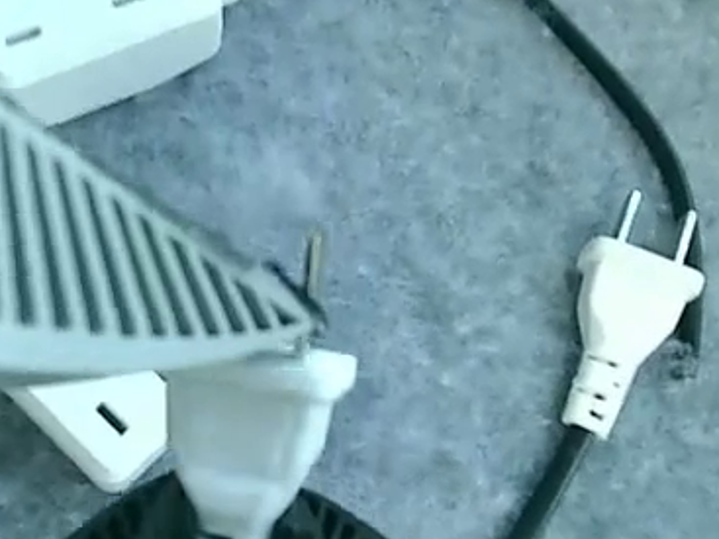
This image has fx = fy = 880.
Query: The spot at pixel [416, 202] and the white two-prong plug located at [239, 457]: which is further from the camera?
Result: My answer is the spot at pixel [416, 202].
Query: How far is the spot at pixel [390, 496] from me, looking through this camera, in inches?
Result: The camera is 6.8 in from the spot at pixel [390, 496].
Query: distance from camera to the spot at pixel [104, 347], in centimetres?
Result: 6.7 cm.
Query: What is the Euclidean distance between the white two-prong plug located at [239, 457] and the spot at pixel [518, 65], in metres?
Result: I'd say 0.136 m.
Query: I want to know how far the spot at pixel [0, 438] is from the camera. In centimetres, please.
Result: 16.3 cm or so.
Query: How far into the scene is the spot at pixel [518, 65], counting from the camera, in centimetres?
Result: The spot at pixel [518, 65] sits about 21.1 cm away.
